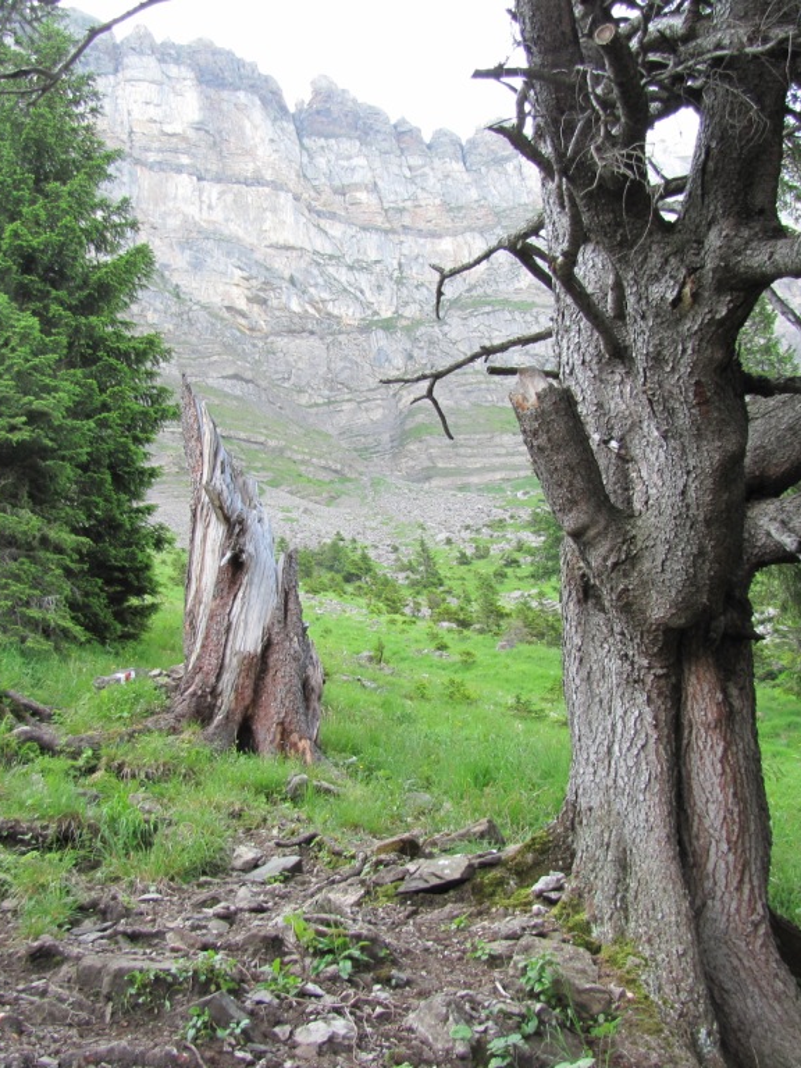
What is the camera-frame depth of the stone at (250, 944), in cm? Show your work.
Edge pixels: (223, 949), (280, 928)
Real size across the line of sight: about 24.7 cm
Size in pixels = sqrt((280 - 223)^2 + (949 - 928)^2) = 61 px
Focal length: about 800 px
Depth = focal length * real size / size in pixels = 800 * 24.7 / 61 = 323.9 cm
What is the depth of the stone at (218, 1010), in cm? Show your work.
Edge pixels: (193, 1007), (248, 1020)
Real size across the line of sight: about 18.9 cm
Size in pixels = sqrt((248 - 193)^2 + (1020 - 1007)^2) = 57 px
Depth = focal length * real size / size in pixels = 800 * 18.9 / 57 = 265.3 cm
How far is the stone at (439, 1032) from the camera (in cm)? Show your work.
Edge pixels: (440, 993), (440, 1063)
Real size across the line of sight: about 24.8 cm
Size in pixels = 1063 - 993 = 70 px
Depth = focal length * real size / size in pixels = 800 * 24.8 / 70 = 283.4 cm
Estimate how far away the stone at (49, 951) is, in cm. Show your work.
Edge pixels: (26, 961), (76, 948)
Real size across the line of sight: about 20.1 cm
Size in pixels = sqrt((76 - 26)^2 + (961 - 948)^2) = 52 px
Depth = focal length * real size / size in pixels = 800 * 20.1 / 52 = 309.2 cm
